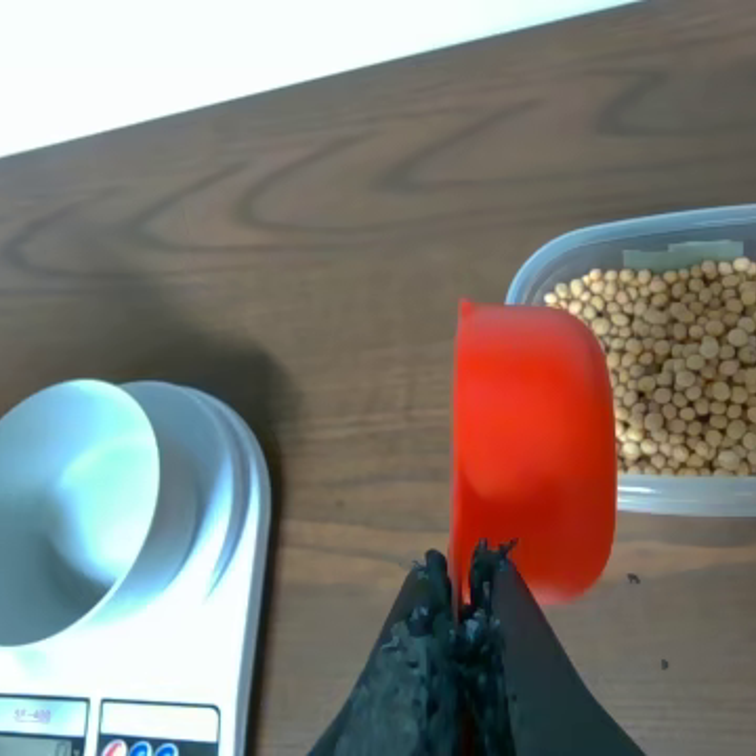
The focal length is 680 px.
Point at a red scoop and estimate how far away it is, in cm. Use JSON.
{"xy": [536, 460], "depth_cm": 11.0}
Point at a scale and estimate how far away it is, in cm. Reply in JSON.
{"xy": [129, 689], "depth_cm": 32.2}
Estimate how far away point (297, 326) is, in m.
0.403
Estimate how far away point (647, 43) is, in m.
0.412
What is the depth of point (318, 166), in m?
0.451
